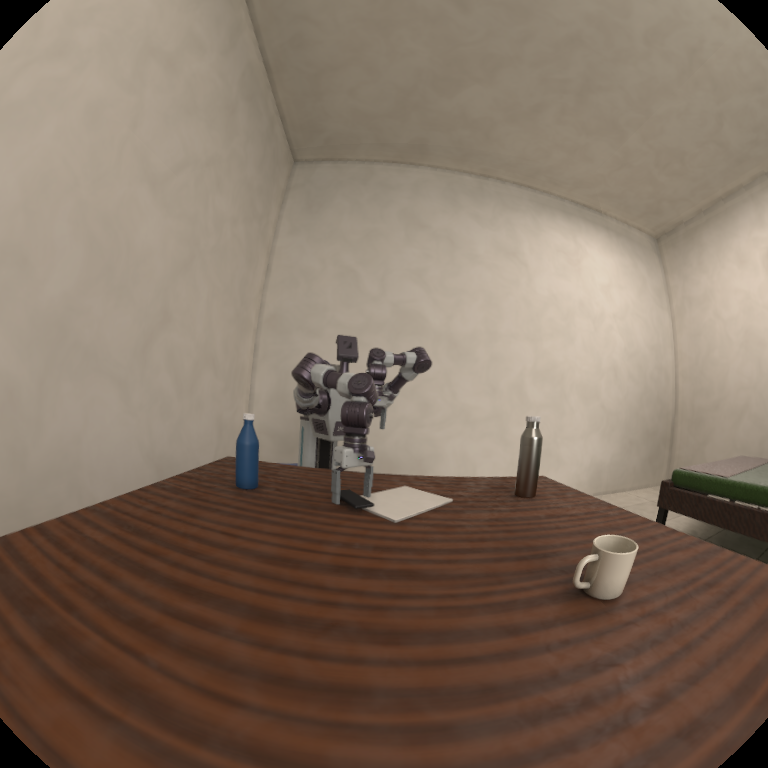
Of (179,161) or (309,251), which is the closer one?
(179,161)

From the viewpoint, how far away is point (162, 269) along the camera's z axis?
54.00 inches

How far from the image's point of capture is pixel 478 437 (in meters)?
3.024

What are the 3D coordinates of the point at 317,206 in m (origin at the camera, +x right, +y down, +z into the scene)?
(-0.776, -2.070, 3.111)

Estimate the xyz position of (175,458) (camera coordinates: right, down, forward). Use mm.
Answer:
(-1383, 494, 1669)

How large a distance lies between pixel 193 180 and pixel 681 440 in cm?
620.2

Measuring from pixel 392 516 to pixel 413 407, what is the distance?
233.7cm

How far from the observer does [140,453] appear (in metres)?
1.310

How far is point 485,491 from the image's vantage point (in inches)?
38.37

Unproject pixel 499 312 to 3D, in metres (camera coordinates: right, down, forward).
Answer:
(1.253, -0.775, 3.107)

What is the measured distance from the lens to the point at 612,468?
3060 mm

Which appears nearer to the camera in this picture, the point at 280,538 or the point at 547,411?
the point at 280,538

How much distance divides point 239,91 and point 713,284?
586.3 cm

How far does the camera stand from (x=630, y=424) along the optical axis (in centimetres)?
310.1

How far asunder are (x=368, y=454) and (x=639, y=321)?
14.761ft

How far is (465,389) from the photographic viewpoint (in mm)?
3046

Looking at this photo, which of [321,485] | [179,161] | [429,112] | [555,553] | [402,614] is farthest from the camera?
[429,112]

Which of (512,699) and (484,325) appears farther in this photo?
(484,325)

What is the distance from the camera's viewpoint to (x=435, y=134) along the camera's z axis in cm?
260.5

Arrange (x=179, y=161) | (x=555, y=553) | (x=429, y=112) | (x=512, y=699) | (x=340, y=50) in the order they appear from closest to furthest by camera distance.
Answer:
1. (x=512, y=699)
2. (x=555, y=553)
3. (x=179, y=161)
4. (x=340, y=50)
5. (x=429, y=112)

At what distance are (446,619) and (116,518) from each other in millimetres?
632

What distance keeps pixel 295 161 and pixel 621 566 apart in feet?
14.770

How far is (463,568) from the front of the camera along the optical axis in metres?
0.461
